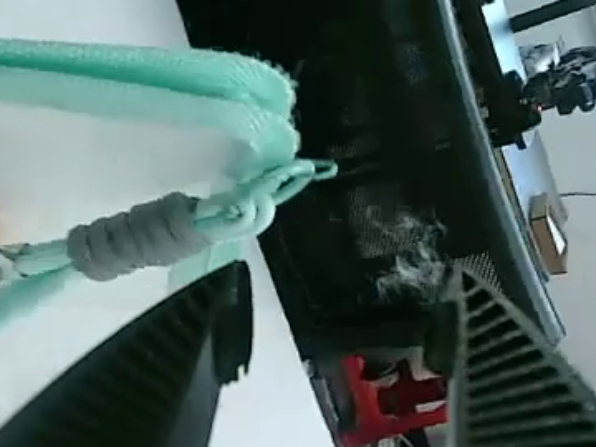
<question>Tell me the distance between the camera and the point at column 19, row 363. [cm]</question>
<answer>35.6 cm</answer>
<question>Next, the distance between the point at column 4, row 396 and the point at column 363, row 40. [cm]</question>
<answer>39.0 cm</answer>
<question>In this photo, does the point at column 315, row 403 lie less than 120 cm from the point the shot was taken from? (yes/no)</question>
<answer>yes</answer>
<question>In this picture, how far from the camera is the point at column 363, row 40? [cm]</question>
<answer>60.2 cm</answer>
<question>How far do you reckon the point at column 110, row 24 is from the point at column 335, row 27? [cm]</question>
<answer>22.2 cm</answer>
